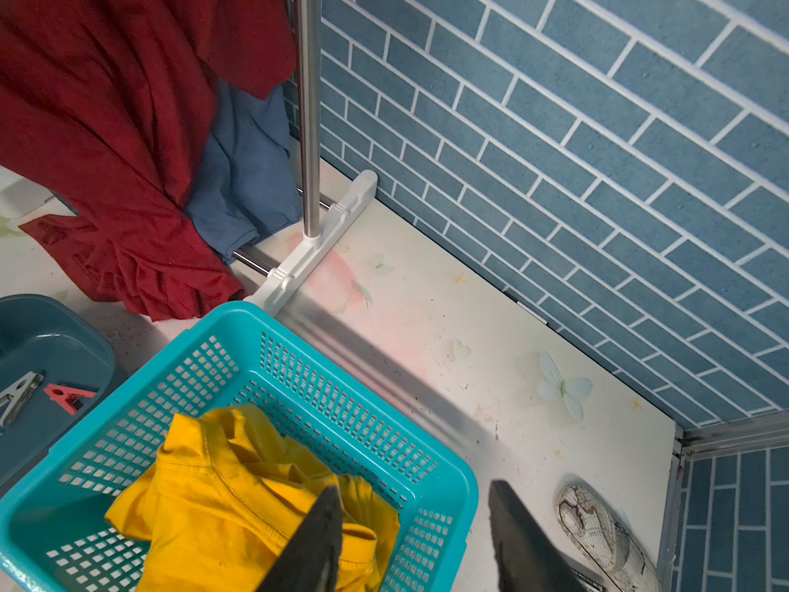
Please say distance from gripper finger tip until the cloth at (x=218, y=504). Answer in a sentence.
Right now, the cloth at (x=218, y=504) is 11.3 in from the gripper tips.
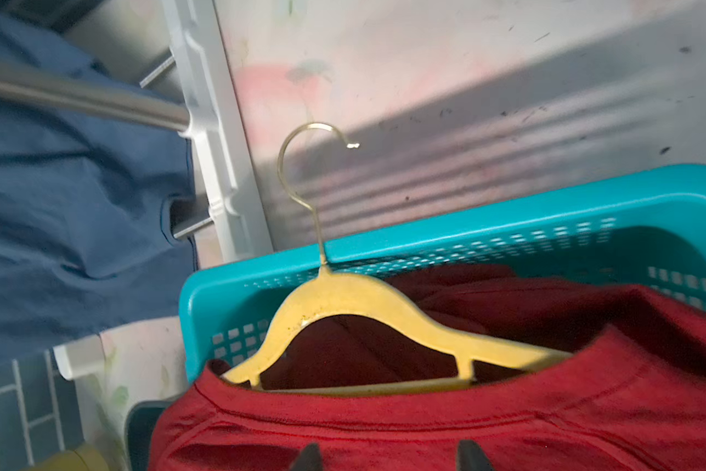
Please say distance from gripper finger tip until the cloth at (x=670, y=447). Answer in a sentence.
Right now, the cloth at (x=670, y=447) is 5.1 in from the gripper tips.
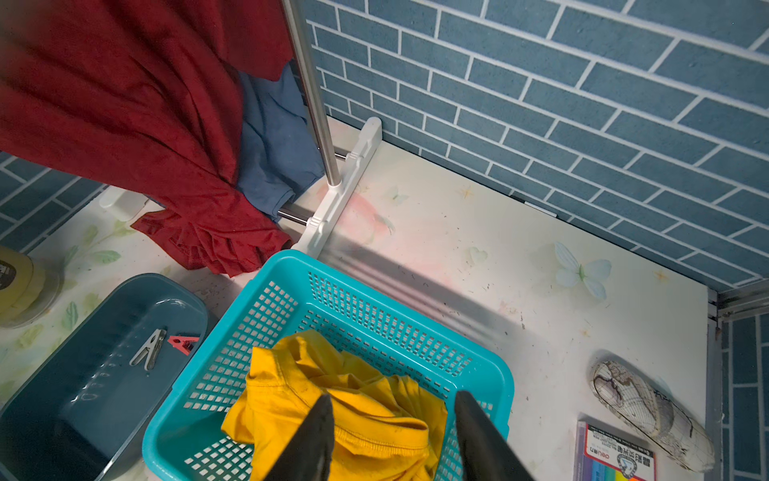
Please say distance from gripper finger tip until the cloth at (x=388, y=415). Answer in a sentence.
Right now, the cloth at (x=388, y=415) is 10.4 in from the gripper tips.
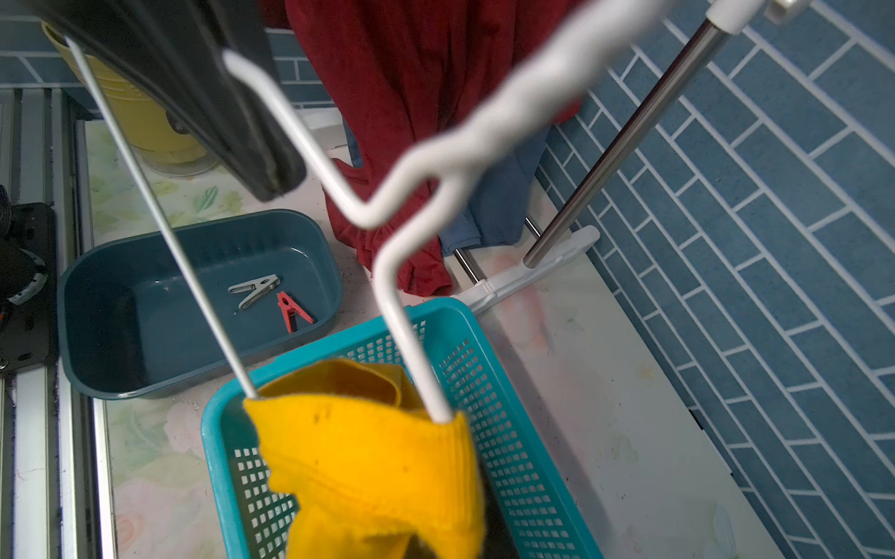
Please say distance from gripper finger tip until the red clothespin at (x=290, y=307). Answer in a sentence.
Right now, the red clothespin at (x=290, y=307) is 14.5 in from the gripper tips.
